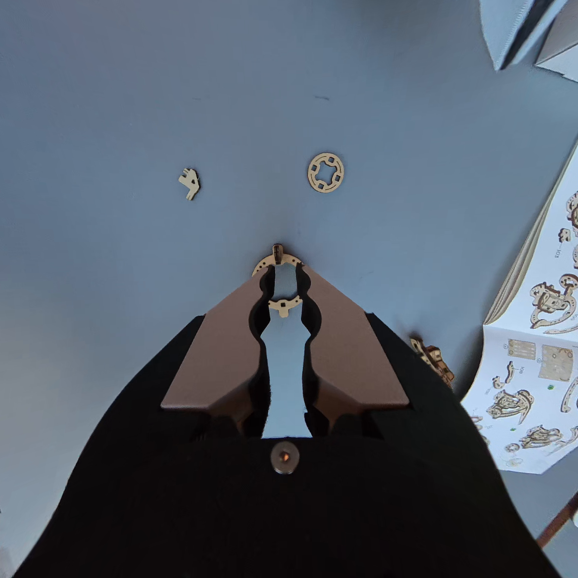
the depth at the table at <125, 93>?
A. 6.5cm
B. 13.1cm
B. 13.1cm
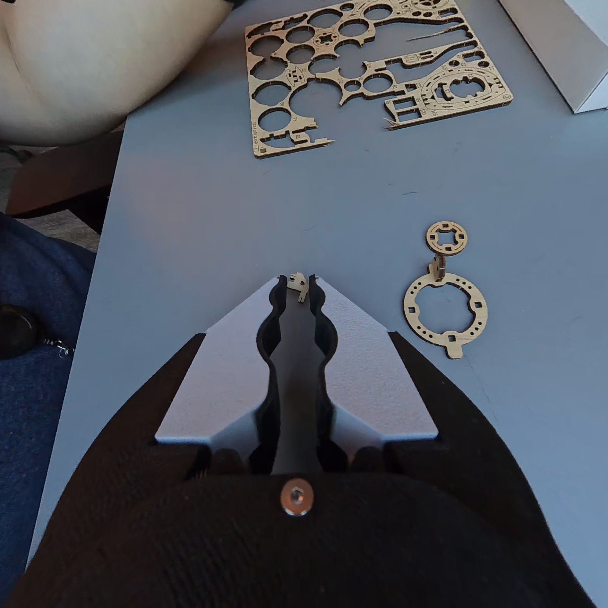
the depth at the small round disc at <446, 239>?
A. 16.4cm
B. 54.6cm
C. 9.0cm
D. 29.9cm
A. 16.4cm
